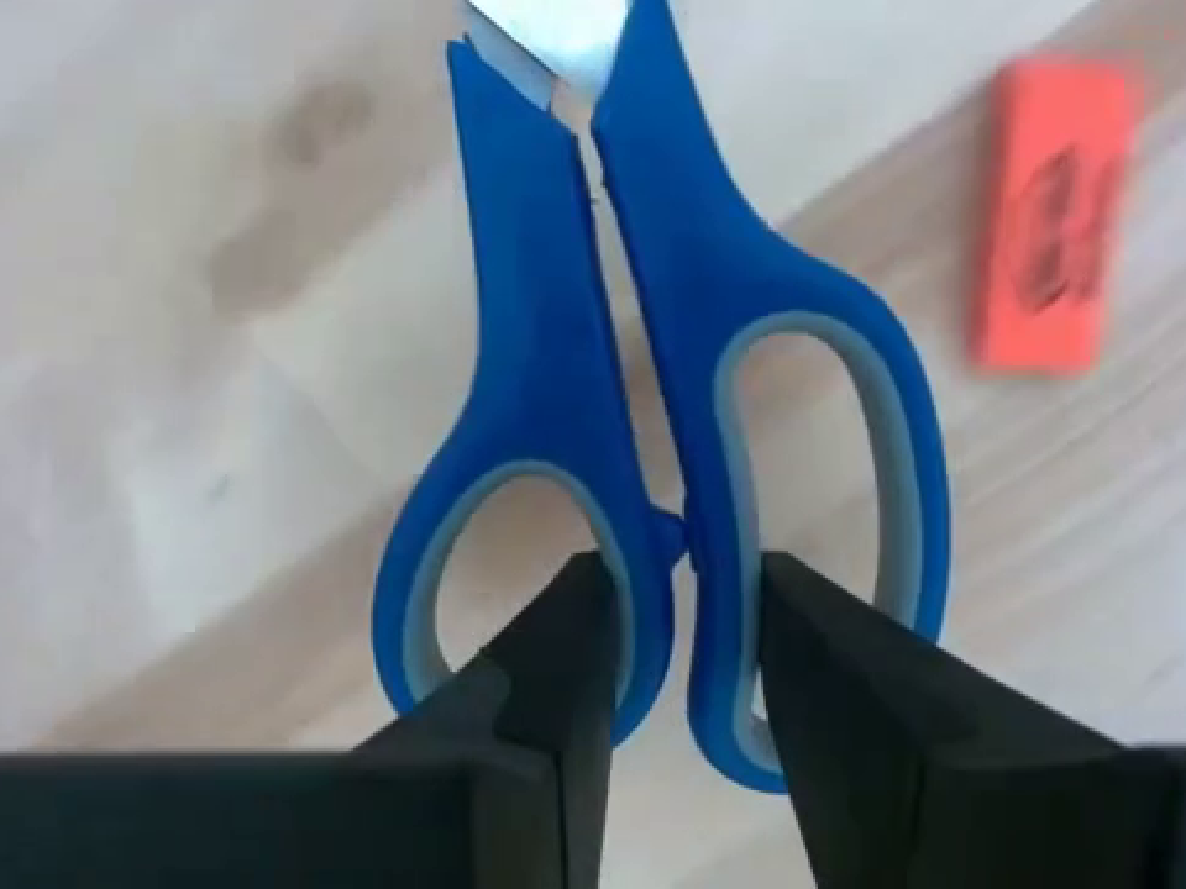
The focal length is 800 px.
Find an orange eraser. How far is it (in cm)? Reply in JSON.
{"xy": [1063, 100], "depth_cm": 13.3}
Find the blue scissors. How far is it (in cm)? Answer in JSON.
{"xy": [735, 287], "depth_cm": 9.3}
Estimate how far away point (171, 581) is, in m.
0.137
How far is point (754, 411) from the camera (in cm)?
14.2
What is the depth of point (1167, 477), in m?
0.154
